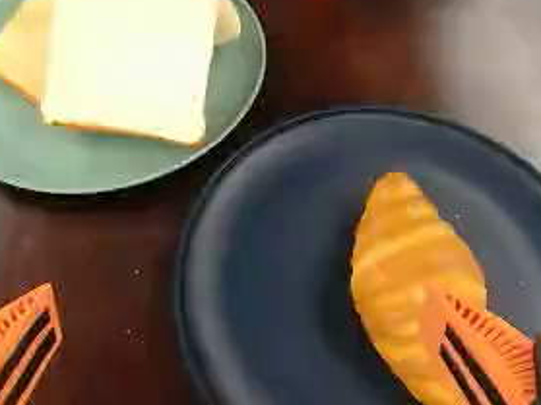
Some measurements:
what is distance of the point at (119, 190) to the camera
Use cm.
~31.5cm.
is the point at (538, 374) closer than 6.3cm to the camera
No.
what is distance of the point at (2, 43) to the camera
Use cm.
~34.7cm.
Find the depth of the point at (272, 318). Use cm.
~27.1cm.
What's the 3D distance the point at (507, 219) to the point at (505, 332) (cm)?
~18.3cm.
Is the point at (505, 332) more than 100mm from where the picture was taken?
Yes.
